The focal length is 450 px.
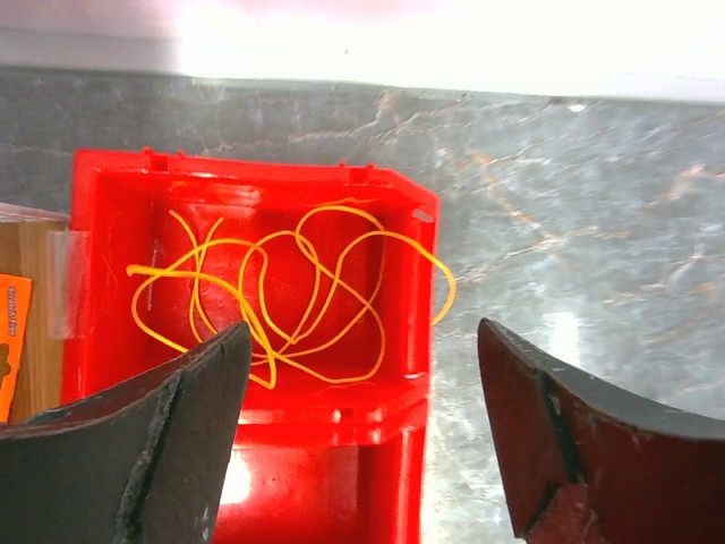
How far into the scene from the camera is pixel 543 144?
0.311 metres

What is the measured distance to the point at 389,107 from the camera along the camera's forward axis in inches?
11.45

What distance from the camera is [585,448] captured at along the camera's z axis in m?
0.075

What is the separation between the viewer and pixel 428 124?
29.6cm

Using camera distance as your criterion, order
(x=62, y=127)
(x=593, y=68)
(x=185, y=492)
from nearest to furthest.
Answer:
(x=185, y=492)
(x=62, y=127)
(x=593, y=68)

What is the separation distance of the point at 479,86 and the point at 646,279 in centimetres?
18.8

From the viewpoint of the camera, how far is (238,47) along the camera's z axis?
28.9 cm

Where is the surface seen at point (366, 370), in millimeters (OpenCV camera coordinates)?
(-2, 60, 274)

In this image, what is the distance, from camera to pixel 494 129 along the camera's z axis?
305 mm

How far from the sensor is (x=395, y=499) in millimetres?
254

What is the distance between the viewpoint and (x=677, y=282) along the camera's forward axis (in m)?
0.333

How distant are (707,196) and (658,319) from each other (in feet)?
0.337

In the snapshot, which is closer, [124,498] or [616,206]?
[124,498]

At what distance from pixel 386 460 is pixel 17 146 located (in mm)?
282

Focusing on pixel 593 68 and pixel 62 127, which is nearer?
pixel 62 127

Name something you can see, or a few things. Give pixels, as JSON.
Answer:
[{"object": "yellow cable", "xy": [284, 295]}]

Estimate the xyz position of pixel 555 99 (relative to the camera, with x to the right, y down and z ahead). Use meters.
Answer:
(0.132, -0.124, 0.314)

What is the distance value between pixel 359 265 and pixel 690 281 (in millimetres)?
257
